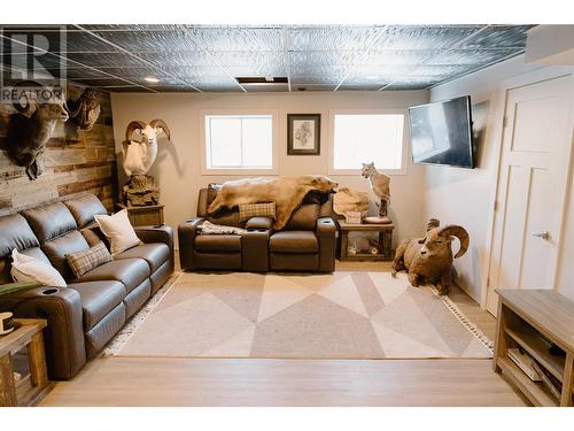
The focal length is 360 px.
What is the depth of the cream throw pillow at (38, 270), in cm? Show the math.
Edge pixels: (10, 272), (64, 279)
Actual size: about 37.9 cm
Apparent size = sqrt((64 - 10)^2 + (279 - 272)^2) = 54 px
Distance from the camera = focal length * actual size / apparent size = 360 * 37.9 / 54 = 252.7 cm
